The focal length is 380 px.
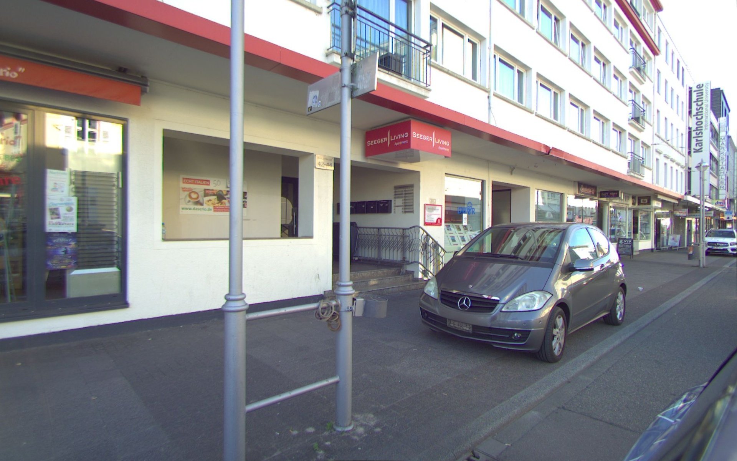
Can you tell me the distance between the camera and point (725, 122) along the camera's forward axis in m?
51.8

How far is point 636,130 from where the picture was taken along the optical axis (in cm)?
2197

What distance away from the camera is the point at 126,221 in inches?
198

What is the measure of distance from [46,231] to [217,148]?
3.75 meters

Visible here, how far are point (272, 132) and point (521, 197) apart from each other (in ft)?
32.6

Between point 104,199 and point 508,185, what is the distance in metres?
12.3

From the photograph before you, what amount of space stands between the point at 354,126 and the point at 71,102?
13.0 feet

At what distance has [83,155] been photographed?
4.84 m

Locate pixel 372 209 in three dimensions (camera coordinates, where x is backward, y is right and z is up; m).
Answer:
(-10.10, 0.24, 0.42)

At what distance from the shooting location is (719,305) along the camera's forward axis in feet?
25.0

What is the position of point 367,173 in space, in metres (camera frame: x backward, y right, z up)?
(-10.44, 0.12, 1.38)

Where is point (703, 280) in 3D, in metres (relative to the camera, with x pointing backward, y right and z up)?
(-11.16, 9.97, -1.54)

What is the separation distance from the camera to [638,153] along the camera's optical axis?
23167mm

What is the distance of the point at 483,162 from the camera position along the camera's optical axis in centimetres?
1091

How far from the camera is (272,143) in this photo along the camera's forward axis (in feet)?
20.9

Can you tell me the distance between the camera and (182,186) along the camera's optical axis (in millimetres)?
7364

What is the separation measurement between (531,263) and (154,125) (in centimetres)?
523

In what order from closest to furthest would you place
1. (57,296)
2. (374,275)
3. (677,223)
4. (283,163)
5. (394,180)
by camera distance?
(57,296) → (374,275) → (394,180) → (283,163) → (677,223)

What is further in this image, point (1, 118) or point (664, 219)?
point (664, 219)

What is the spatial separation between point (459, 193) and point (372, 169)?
6503 mm

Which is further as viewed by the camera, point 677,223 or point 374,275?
point 677,223

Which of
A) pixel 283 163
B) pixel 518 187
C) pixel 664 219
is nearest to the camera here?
pixel 283 163

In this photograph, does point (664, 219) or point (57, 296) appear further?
point (664, 219)
